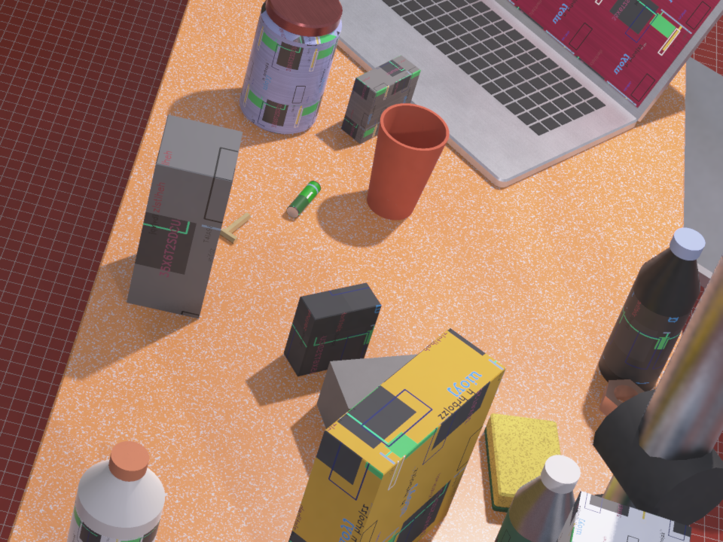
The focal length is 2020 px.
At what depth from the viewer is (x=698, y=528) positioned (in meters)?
3.016

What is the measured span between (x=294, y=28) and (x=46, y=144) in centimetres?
135.8

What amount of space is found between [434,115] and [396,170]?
71 millimetres

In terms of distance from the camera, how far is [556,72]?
2.276 meters

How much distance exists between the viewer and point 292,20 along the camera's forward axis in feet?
6.596

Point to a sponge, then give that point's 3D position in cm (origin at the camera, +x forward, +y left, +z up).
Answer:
(517, 454), at (182.7, -14.1, -16.6)

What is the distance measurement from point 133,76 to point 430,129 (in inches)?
59.88

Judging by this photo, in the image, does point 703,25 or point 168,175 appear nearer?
point 168,175

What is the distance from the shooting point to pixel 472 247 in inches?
80.81

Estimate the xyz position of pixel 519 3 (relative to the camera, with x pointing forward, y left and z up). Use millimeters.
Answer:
(2335, -183, 310)

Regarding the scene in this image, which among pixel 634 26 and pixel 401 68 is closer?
pixel 401 68

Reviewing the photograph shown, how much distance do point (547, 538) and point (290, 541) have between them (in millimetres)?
211

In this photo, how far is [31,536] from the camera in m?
1.671

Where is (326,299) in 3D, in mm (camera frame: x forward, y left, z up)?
(1836, 32, -26)

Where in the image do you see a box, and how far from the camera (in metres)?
[378,96], 2.090 metres

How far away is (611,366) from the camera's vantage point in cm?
194.5

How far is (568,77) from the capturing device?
2.278 meters

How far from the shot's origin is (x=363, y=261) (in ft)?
6.563

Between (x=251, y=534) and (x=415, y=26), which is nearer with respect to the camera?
(x=251, y=534)
